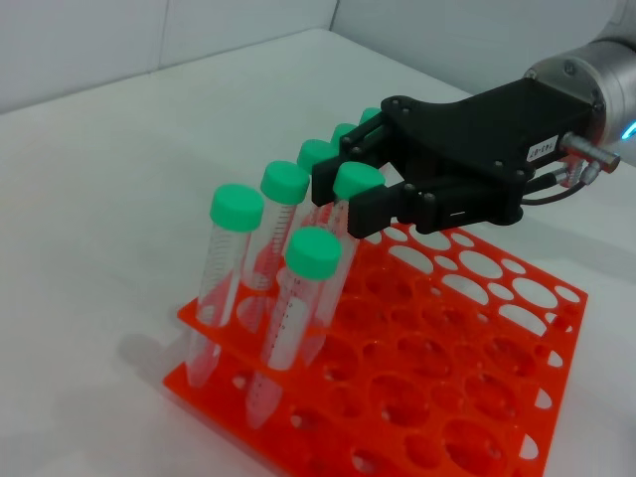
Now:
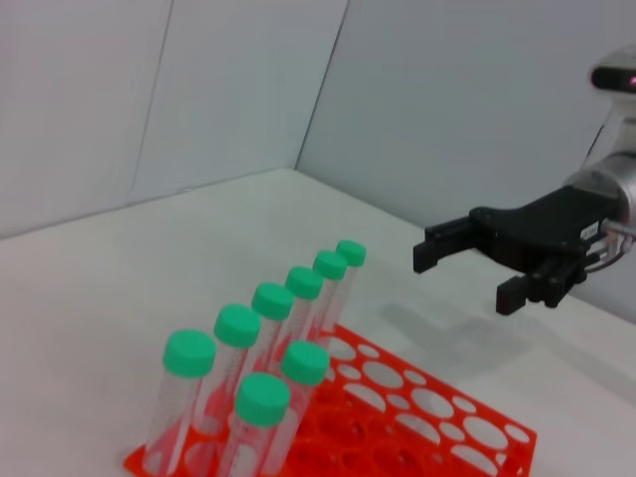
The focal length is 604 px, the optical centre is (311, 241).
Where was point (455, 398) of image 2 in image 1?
[504, 261]
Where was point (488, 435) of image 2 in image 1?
[537, 296]
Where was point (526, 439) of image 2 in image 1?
[576, 299]
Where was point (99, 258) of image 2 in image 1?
[134, 124]
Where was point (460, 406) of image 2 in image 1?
[509, 268]
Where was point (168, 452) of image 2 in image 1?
[220, 307]
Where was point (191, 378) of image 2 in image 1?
[240, 232]
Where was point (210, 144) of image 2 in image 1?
[240, 0]
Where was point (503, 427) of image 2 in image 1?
[553, 288]
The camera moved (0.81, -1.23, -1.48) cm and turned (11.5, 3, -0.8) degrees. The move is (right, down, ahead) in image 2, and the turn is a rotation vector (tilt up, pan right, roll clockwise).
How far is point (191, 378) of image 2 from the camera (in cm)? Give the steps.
Match in image 1: (240, 232)
Lens distortion: small
Corrected for the turn = (240, 232) rotated by (-11.5, -3, 0.8) degrees = (205, 354)
Disparity in y = 354 − 378 = -24 px
Pixels from centre = 354 − 241 = 113 px
Depth = (focal length × move down − pixels from centre × move ahead) ÷ disparity = (604 × (-1.23) − 113 × (-1.48)) ÷ (-24) = (-742.92 − (-167.24)) ÷ (-24) = -575.68 ÷ (-24) = 24.0 cm
